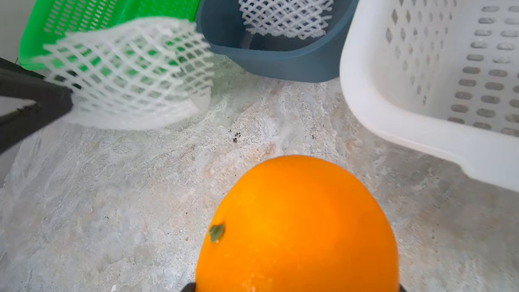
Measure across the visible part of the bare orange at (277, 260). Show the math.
Real size ~ 6.1 cm
Edge pixels: (198, 260), (398, 260)
Size in the image = 398 - 198 = 200 px
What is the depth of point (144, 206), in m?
0.332
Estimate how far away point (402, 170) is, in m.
0.208
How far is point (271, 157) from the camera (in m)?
0.266
